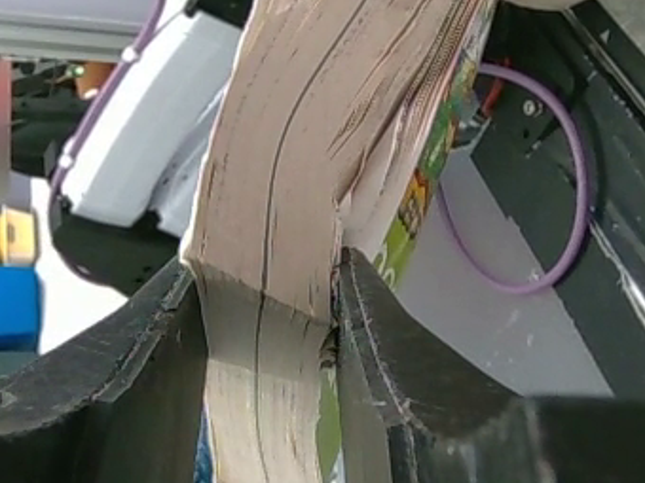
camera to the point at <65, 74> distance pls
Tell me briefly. Approximately 136.8 cm.
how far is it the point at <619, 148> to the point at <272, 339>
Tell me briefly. 36.5 cm
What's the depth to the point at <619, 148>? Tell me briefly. Maybe 45.0 cm.
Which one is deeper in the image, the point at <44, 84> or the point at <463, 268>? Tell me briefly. It would be the point at <44, 84>.
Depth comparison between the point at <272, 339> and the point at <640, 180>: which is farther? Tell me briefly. The point at <640, 180>, by depth.
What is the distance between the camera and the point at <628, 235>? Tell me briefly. That's 44.5 cm.
